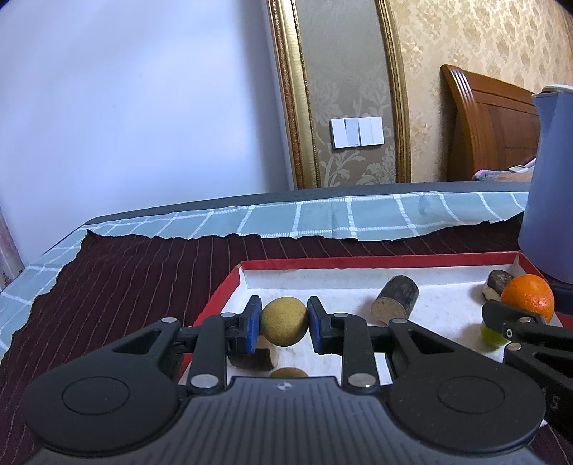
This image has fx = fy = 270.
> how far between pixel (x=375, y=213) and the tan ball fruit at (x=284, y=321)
342 millimetres
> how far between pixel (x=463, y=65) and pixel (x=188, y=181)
1164 millimetres
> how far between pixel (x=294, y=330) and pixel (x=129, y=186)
880 millimetres
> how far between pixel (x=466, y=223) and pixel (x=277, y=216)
319 millimetres
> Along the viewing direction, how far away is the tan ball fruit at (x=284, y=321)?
126 millimetres
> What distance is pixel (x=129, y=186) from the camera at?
793 millimetres
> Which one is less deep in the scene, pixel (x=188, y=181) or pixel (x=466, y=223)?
pixel (x=466, y=223)
